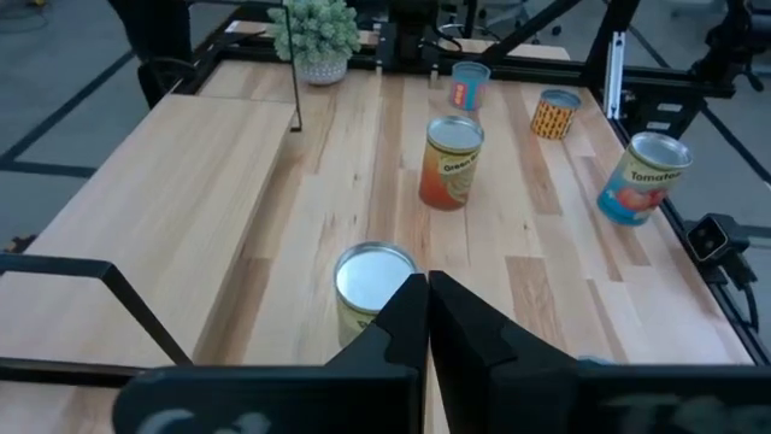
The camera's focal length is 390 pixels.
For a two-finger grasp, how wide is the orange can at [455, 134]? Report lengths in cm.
6.1 cm

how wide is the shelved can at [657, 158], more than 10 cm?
no

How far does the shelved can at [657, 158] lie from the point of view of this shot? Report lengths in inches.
17.3 in

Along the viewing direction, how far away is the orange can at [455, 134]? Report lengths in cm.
45.1 cm

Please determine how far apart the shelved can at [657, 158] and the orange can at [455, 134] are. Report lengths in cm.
23.0 cm

